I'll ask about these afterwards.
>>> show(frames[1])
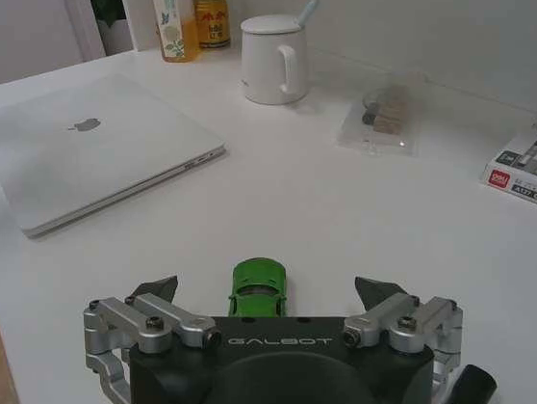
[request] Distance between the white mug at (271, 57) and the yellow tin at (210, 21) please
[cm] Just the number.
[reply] 25.2
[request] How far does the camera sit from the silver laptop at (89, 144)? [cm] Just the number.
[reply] 39.0
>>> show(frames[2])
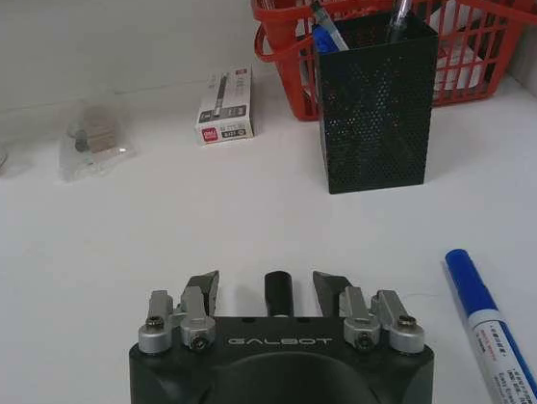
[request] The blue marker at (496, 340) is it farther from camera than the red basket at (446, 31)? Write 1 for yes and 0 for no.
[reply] 0
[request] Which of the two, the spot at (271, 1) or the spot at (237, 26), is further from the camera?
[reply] spot at (237, 26)
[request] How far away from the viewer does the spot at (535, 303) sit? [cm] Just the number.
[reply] 19.4
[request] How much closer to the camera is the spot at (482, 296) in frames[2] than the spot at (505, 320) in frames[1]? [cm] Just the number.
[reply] 4.8
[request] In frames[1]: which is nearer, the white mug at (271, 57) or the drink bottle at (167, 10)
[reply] white mug
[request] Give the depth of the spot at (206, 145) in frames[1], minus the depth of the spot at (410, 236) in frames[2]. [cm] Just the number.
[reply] 14.5
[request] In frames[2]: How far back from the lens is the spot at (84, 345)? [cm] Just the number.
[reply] 21.0
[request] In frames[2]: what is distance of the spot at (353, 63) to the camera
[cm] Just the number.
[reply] 21.9
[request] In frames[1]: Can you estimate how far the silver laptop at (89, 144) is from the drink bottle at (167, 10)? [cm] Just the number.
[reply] 29.9
